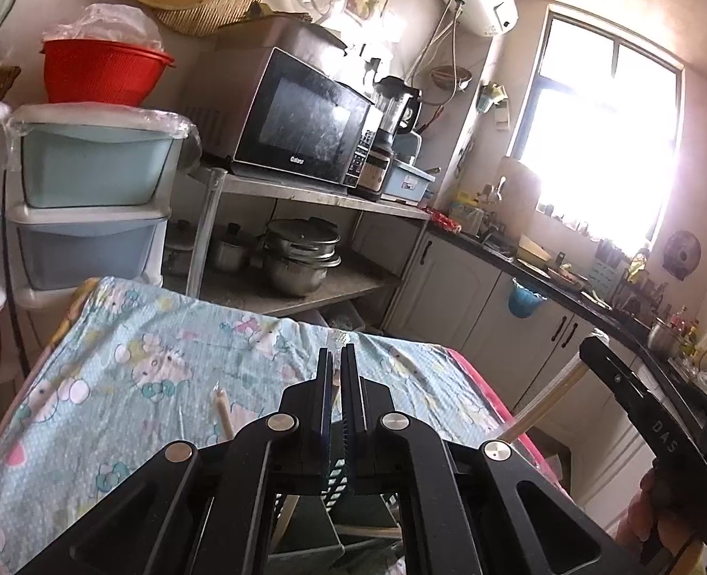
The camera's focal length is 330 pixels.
Q1. How far back from the lens is pixel x=272, y=170 (meters)?
A1. It's 0.68 metres away.

Q2. How far back from the lens is pixel x=564, y=209 (meters)?
A2. It's 1.68 metres away.

Q3. How far back from the lens is pixel x=537, y=84 (meters)?
A3. It's 1.65 metres away.

Q4. How far back from the lens is pixel x=176, y=121 (meters)?
A4. It's 0.44 metres away.

Q5. How far back from the lens is pixel x=546, y=179 (meters)?
A5. It's 1.73 metres away.

Q6. How far back from the lens is pixel x=208, y=275 (meters)?
A6. It's 0.91 metres away.

Q7. Not the pixel distance, the real one: how far is pixel x=424, y=167 from pixel x=176, y=121 (meters)?
A7. Roughly 1.54 metres in a straight line.

